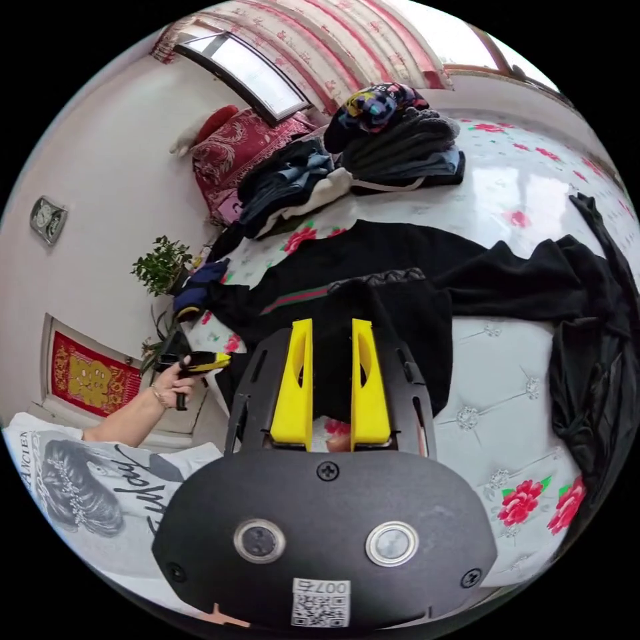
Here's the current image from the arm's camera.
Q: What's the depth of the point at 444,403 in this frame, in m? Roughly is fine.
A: 0.23 meters
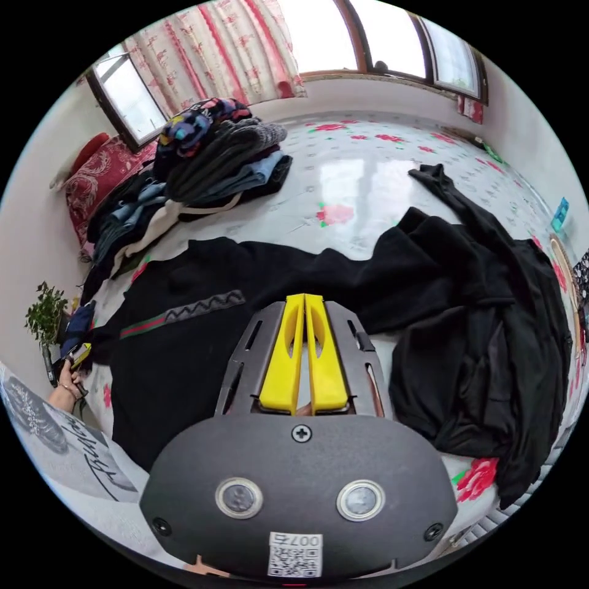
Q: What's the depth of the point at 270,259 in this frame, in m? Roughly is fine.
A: 0.31 meters
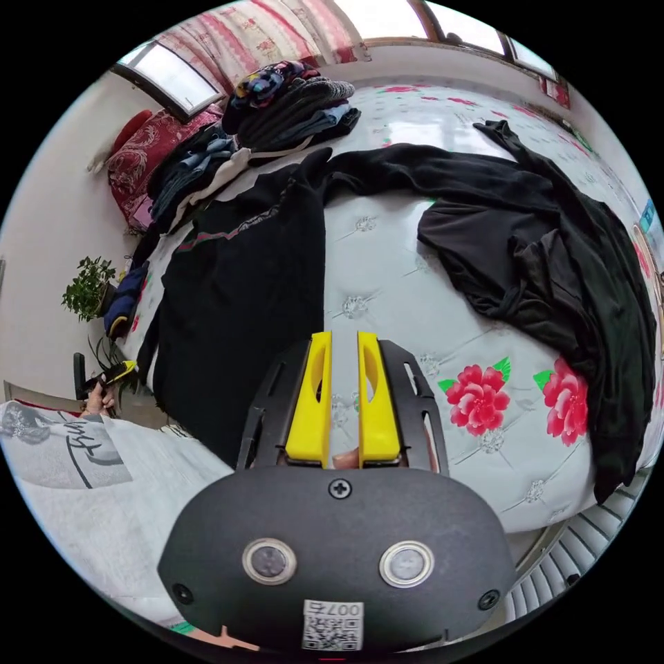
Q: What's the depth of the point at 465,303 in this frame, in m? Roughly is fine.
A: 0.22 meters
